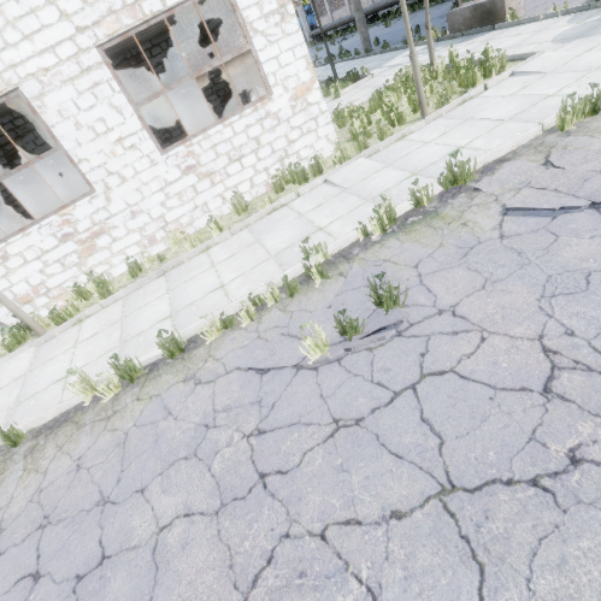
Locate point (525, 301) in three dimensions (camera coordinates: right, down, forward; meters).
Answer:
(2.19, 0.02, 3.72)

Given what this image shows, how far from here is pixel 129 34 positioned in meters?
7.96

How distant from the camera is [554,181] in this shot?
512 cm

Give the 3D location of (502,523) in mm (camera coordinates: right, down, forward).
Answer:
(1294, 1427, 2333)

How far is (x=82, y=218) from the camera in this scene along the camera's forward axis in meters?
8.86

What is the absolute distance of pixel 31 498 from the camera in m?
4.36

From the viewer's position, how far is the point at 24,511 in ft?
13.9

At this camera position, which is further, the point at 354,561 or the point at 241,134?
the point at 241,134

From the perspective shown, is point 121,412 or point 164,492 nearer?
point 164,492

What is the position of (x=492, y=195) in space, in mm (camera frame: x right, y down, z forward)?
(2690, -1445, 5502)

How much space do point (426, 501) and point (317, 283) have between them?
11.0 feet

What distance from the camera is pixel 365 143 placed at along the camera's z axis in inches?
363

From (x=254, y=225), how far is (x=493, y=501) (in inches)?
277

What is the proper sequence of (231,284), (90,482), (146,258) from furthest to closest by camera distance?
(146,258) → (231,284) → (90,482)

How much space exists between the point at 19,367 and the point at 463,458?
8.16 m

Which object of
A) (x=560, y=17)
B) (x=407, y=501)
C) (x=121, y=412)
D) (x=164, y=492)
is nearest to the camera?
(x=407, y=501)

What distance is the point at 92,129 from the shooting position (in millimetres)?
8300

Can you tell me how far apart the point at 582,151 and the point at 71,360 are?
8.61m

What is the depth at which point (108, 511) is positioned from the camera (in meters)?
3.73

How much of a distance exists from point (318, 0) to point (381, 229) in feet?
176

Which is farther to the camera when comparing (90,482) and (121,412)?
(121,412)

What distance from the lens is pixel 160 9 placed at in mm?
7941

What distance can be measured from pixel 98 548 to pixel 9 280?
766 centimetres
